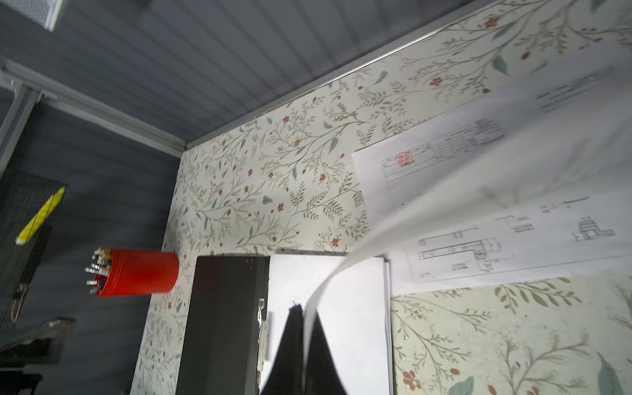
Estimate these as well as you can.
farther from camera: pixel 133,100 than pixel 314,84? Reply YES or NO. YES
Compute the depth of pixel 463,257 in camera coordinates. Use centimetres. 25.9 centimetres
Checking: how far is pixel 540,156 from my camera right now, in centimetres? 24.1 centimetres
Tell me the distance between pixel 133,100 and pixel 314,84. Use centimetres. 52.2 centimetres
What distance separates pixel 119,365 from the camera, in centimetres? 64.1 centimetres
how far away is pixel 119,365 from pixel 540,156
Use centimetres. 102.1 centimetres
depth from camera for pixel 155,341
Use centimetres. 60.0 centimetres
